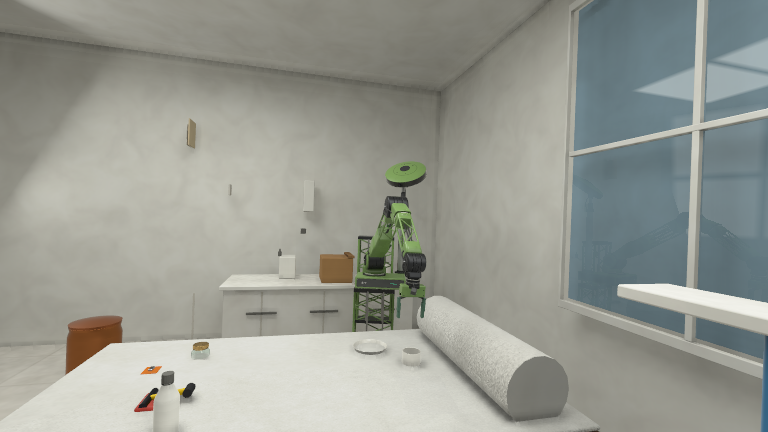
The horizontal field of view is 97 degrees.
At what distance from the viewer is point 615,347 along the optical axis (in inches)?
76.56

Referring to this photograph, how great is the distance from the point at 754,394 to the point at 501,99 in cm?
254.7

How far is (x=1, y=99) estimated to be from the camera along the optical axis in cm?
337.2

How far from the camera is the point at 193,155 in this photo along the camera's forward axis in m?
3.796

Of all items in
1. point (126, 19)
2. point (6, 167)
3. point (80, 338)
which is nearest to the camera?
point (80, 338)

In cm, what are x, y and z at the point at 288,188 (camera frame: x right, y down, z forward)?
(-112.7, -32.5, 404.8)

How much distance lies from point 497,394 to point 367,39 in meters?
3.114

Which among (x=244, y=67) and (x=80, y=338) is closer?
(x=80, y=338)

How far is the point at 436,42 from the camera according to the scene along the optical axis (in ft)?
10.676

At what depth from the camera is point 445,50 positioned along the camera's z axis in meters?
3.403

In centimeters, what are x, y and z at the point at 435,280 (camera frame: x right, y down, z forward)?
(67.0, 83.9, 446.2)

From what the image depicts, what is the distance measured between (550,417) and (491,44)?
312.7cm

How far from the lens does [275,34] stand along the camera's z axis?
3.219 m

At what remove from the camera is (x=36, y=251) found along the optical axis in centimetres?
345.4

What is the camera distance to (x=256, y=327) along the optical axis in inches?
120.21

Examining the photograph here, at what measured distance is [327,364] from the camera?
1.602m

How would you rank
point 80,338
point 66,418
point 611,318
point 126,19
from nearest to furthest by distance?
point 66,418, point 611,318, point 80,338, point 126,19

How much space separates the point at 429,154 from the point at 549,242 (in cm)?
231.2

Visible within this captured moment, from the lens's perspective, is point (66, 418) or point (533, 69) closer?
point (66, 418)

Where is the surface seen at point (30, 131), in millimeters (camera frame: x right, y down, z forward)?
(-3537, -845, 3432)

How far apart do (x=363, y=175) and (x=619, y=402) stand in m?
3.223

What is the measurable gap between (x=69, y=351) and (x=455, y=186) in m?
3.669
